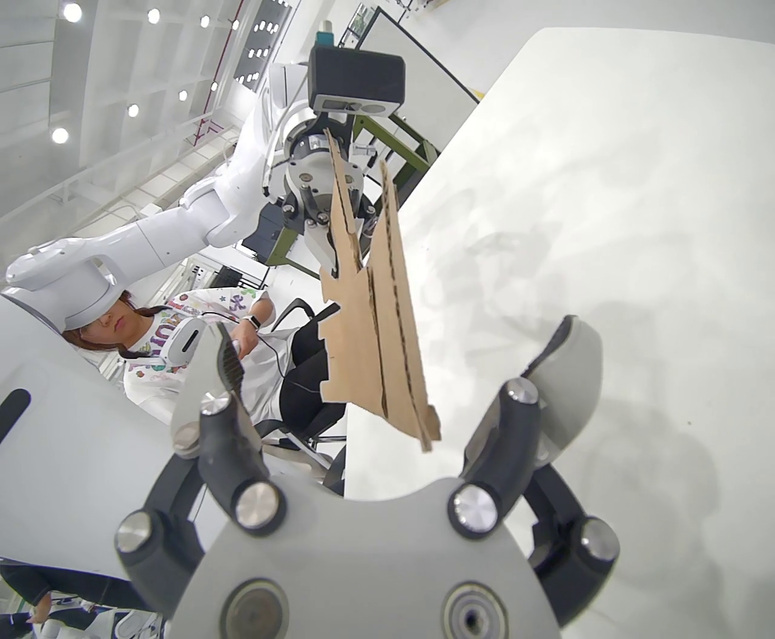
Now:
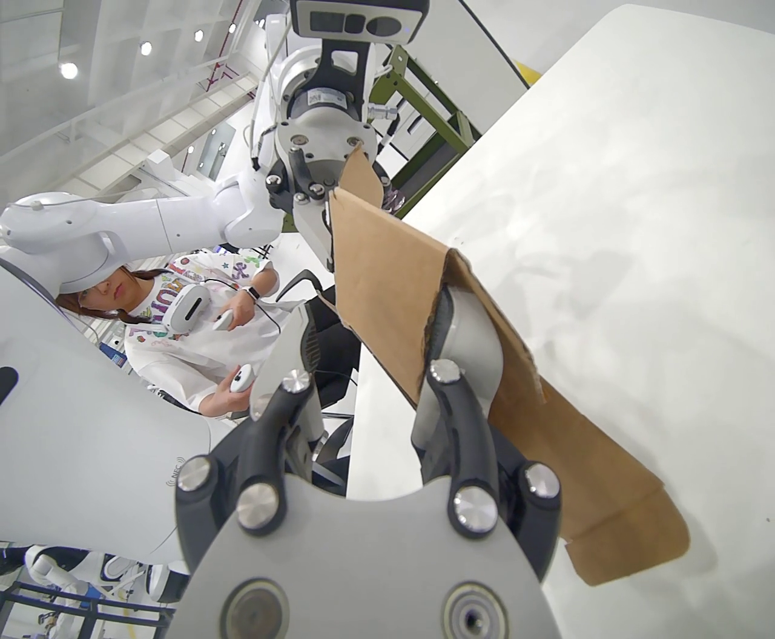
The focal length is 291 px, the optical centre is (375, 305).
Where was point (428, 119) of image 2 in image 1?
[398, 152]
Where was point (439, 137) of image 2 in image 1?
[409, 165]
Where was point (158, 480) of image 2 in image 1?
hidden
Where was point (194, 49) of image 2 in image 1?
[179, 108]
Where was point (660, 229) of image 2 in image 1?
[573, 200]
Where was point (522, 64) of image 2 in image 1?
[481, 93]
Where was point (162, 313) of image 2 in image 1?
[160, 347]
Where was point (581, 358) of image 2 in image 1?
[523, 316]
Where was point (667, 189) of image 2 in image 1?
[575, 168]
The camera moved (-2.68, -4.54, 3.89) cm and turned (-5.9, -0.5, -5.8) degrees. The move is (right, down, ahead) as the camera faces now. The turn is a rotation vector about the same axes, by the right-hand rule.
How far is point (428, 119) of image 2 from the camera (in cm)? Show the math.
In image 1: (398, 152)
Lens distortion: small
Corrected for the turn = (398, 152) rotated by (5.9, 0.5, 5.8) degrees = (420, 115)
Parallax in x = 420 - 428 = -8 px, too small to triangulate
Depth ≈ 76.6 cm
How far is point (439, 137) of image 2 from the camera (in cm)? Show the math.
In image 1: (409, 165)
Lens distortion: small
Corrected for the turn = (409, 165) rotated by (5.9, 0.5, 5.8) degrees = (430, 131)
Parallax in x = 430 - 439 = -9 px, too small to triangulate
Depth ≈ 103.8 cm
